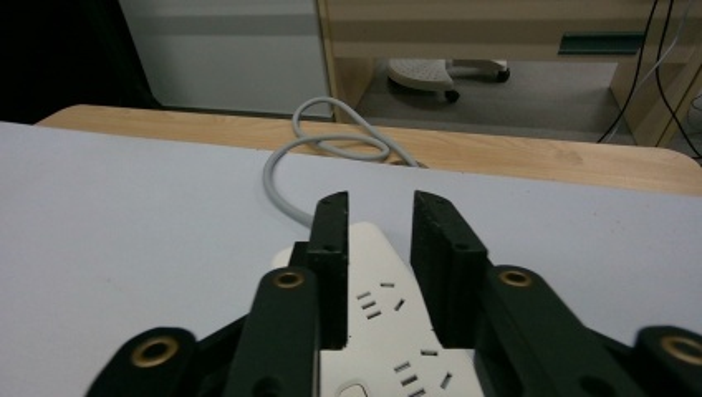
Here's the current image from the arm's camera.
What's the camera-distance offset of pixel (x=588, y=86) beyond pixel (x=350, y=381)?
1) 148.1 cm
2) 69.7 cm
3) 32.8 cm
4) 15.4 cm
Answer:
1) 148.1 cm
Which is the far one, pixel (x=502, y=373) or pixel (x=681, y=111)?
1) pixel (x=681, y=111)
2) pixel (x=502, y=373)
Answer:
1) pixel (x=681, y=111)
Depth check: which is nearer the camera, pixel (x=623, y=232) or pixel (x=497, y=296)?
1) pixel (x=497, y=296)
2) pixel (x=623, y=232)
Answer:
1) pixel (x=497, y=296)
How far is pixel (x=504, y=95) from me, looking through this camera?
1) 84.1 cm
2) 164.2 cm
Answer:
2) 164.2 cm
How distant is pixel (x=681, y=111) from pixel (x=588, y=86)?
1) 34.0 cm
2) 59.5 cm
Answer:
2) 59.5 cm
